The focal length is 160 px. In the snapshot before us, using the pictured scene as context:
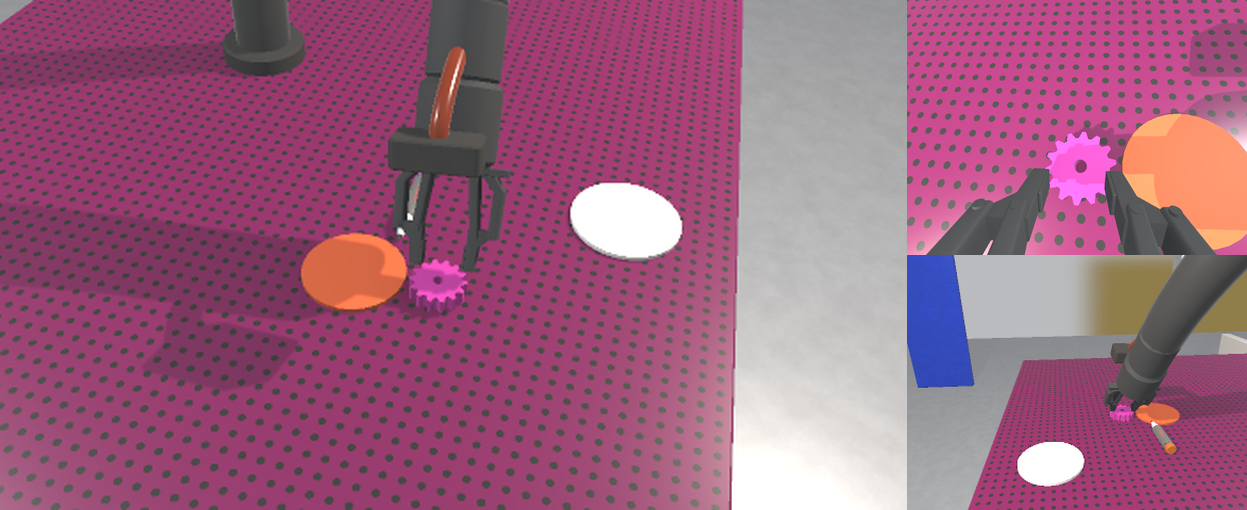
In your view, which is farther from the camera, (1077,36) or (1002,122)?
(1077,36)

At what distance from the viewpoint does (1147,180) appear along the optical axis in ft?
0.346

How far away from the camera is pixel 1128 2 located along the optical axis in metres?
0.164

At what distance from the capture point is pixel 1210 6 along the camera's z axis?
153 millimetres

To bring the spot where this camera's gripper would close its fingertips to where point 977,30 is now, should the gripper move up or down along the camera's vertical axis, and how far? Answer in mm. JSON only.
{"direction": "up", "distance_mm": 135}

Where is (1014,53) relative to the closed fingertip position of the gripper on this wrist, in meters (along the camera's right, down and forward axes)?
(-0.062, -0.104, 0.061)

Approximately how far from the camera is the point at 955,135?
0.131 m

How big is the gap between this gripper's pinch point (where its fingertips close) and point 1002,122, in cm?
8.2

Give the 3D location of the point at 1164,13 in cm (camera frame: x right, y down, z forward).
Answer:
(8.8, -11.4, 15.5)

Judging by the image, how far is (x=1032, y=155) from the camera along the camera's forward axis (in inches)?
4.76

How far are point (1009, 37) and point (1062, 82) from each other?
0.080 meters

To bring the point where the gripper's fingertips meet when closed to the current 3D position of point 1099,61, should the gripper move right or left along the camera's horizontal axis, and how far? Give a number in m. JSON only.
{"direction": "right", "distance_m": 0.021}

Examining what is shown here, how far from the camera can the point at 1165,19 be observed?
15.2 cm

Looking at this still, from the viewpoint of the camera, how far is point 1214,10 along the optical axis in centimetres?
15.1

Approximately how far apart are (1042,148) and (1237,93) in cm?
16.0

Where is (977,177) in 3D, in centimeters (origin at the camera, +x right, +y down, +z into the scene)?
(-7.6, 3.8, 11.9)

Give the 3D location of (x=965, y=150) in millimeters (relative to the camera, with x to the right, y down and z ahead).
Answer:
(-90, 19, 126)

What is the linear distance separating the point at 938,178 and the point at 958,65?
10.7 cm

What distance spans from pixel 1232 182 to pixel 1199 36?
128 millimetres

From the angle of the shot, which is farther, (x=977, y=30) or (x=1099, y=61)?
(x=977, y=30)

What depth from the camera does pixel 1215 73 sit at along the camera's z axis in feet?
0.429

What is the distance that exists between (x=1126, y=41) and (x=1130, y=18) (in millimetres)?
30

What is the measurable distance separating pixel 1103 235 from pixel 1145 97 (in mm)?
107

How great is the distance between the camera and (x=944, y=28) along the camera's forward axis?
0.565ft
